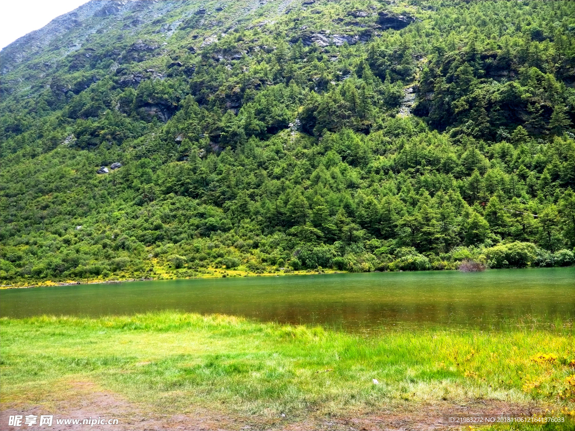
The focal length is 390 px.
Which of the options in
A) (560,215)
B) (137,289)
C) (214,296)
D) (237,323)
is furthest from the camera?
(560,215)

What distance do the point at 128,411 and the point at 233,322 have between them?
51.7 ft

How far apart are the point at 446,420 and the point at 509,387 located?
3.09m

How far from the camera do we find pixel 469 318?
23.7 m

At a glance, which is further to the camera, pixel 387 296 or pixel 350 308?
pixel 387 296

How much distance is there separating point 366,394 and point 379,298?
90.3 ft

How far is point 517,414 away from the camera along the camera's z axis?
829cm

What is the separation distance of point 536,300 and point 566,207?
63.3m

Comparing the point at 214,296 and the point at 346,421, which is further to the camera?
the point at 214,296

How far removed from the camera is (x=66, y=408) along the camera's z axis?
9.57 m

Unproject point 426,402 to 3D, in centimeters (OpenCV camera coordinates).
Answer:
(338, 456, 942)

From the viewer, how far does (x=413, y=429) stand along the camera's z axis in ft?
25.8

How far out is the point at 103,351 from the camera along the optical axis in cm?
1666

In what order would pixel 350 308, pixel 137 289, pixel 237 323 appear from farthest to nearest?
pixel 137 289 → pixel 350 308 → pixel 237 323

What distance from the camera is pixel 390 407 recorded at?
9088mm

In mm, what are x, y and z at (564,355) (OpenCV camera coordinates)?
(8957, 4544, 12497)

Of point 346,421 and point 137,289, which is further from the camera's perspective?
point 137,289

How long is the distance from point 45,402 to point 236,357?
21.4ft

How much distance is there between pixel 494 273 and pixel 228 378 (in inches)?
2367

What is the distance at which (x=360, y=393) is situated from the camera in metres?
10.0

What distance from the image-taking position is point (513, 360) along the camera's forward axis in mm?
12217

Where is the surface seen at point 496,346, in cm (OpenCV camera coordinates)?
(782, 491, 1444)

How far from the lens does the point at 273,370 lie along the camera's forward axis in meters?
12.7
